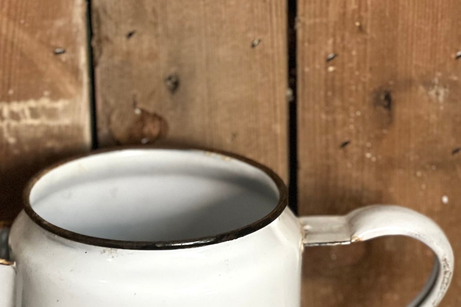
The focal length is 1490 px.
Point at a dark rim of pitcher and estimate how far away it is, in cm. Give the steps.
Location: (157, 245)
Endpoints: (25, 209), (286, 203)
Apparent span = √((286 - 25)² + (209 - 203)²) = 261 px
Actual span ≈ 10.2 cm
Distance from the camera = focal length · actual span / apparent span = 1490 · 10.2 / 261 = 58.2 cm
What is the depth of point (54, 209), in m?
0.65
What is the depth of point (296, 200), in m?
0.69
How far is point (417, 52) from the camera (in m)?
0.66
